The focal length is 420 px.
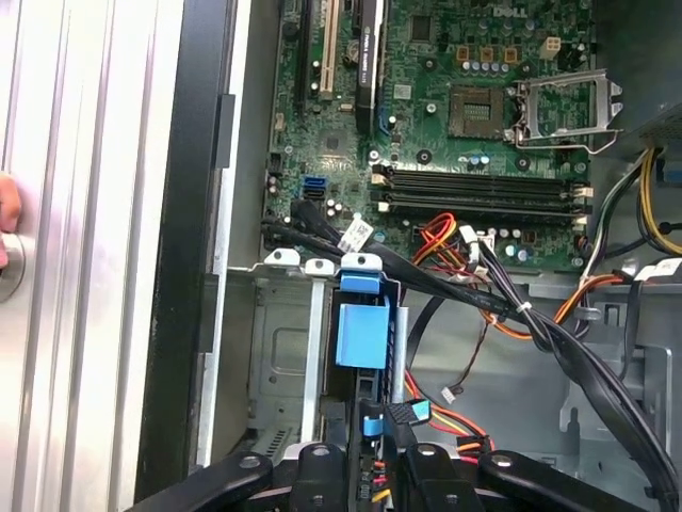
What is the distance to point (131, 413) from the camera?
0.342 metres

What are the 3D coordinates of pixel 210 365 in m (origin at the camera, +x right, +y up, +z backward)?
(-0.052, -0.042, -0.171)

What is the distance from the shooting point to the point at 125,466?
1.113ft

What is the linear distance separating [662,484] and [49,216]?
449 mm

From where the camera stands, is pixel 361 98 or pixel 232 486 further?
pixel 361 98

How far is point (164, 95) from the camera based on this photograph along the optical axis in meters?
0.359

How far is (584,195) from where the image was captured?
0.301 m

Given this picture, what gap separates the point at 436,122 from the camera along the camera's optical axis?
0.327 metres

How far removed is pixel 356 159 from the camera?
0.327 m

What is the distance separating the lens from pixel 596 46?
33.0 centimetres

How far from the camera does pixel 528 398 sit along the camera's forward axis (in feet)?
1.074

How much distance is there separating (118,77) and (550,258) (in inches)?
15.12

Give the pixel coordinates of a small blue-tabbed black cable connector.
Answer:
(372, 424)

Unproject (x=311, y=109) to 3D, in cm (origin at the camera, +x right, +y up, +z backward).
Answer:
(-2.1, 11.9, -33.2)

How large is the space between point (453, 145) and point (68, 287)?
13.16 inches

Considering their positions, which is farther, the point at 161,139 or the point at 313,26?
the point at 161,139

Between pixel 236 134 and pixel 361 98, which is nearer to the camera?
pixel 236 134

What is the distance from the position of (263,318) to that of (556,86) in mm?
291
